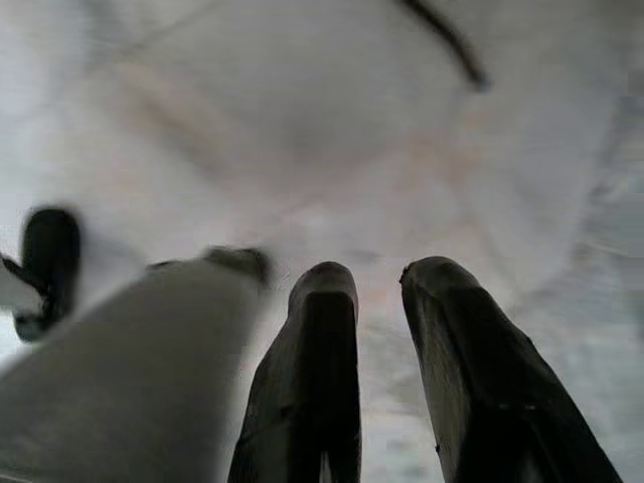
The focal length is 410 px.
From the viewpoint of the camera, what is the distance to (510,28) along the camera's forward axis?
2.626ft

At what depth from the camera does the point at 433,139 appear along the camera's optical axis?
2.144 feet

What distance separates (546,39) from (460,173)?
16.33 inches

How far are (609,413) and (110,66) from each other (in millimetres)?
1049

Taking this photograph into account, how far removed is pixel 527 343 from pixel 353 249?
0.569 meters

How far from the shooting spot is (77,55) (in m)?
0.562

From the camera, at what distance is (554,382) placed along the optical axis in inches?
2.46

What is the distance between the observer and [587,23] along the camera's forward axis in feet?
2.804

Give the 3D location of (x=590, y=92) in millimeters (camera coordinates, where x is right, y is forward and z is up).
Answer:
(558, 845, 302)

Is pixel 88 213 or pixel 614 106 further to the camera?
pixel 614 106

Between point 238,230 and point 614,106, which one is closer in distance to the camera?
point 238,230

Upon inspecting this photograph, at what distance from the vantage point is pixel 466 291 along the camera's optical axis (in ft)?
0.246

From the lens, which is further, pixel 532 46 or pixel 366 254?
pixel 532 46

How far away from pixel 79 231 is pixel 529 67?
2.836 ft

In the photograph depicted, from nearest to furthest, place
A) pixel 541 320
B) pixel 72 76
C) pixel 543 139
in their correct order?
1. pixel 72 76
2. pixel 541 320
3. pixel 543 139

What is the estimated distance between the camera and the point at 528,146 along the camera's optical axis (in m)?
0.769

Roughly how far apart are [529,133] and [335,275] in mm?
826

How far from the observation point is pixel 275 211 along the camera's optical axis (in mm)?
633

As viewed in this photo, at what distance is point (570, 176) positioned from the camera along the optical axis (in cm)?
79.0

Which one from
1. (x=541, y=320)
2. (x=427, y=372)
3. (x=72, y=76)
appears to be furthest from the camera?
(x=541, y=320)

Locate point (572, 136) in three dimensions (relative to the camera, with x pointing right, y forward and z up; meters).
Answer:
(0.504, 0.819, 0.203)

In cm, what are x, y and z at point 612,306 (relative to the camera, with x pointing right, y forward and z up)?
(53.8, 75.3, -12.9)

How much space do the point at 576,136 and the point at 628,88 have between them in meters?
0.175
